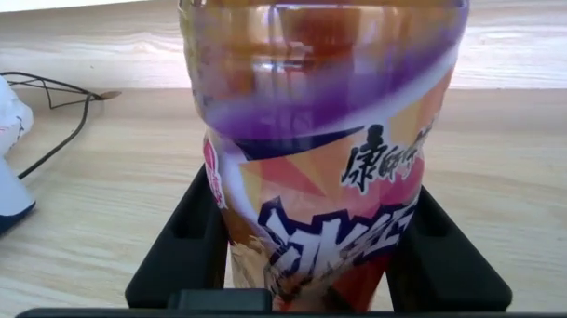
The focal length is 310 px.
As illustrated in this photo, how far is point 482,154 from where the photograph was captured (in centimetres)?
30.6

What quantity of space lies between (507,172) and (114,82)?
2.120ft

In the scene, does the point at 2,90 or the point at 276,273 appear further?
the point at 2,90

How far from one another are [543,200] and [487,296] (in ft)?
0.825

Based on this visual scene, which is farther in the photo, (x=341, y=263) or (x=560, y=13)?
(x=560, y=13)

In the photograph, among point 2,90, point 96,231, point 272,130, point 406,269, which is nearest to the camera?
point 272,130

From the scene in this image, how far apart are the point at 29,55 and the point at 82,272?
0.603 m

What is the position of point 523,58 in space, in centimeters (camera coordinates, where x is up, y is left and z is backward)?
(12.9, -30.7, -39.2)

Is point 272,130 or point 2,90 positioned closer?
point 272,130

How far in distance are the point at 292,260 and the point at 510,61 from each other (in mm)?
460

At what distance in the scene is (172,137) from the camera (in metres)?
0.401

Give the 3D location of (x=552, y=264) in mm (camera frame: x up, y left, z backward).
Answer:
(-71, -179, -206)

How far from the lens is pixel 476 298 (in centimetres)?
6.6

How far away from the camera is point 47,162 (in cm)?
37.5

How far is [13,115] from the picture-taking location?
0.417 m

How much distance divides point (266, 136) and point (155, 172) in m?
0.306

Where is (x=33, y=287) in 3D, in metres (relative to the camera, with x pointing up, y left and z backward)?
(-0.097, 0.188, -0.225)

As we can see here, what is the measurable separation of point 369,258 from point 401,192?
0.020 m

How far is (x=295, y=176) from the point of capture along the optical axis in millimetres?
66

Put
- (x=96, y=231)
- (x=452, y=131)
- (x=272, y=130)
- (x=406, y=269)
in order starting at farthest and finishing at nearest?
(x=452, y=131) > (x=96, y=231) > (x=406, y=269) > (x=272, y=130)

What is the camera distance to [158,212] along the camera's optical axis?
0.281m

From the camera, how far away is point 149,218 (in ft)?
0.904

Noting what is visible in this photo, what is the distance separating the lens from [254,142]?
0.065 meters
